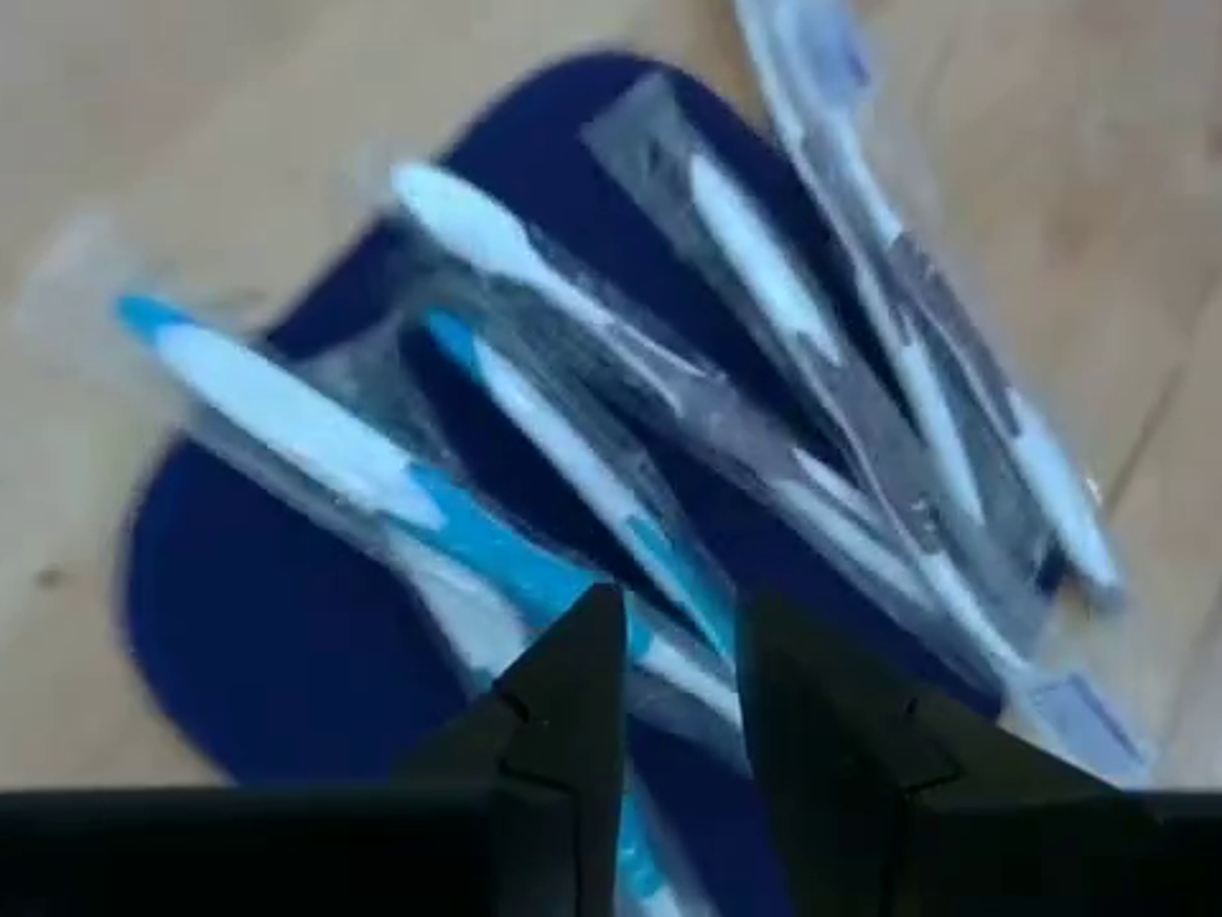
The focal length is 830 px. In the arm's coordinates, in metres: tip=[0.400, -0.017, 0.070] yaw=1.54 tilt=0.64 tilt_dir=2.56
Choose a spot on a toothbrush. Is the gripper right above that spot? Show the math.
Toothbrush: at (324, 441)
Going straight down, the gripper lands at: (525, 614)
Error right in the image: about -0.044 m
Error up in the image: about 0.032 m
Image right, in the arm's axes = (cos(yaw), sin(yaw)) = (cos(1.54), sin(1.54)) = (0.031, 1.000)
Image up, in the arm's axes = (-sin(yaw), cos(yaw)) = (-1.000, 0.031)
Move = error right * image right + error up * image up = -0.044 * (0.031, 1.000) + 0.032 * (-1.000, 0.031) = (-0.033, -0.043) m
Target = tip + move = (0.400, -0.017) + (-0.033, -0.043) = (0.367, -0.060) m
Distance to move = sqrt((-0.033)^2 + (-0.043)^2) = 0.054 m
Lined up (within 0.02 m)? 0.054 >= 0.02, so no
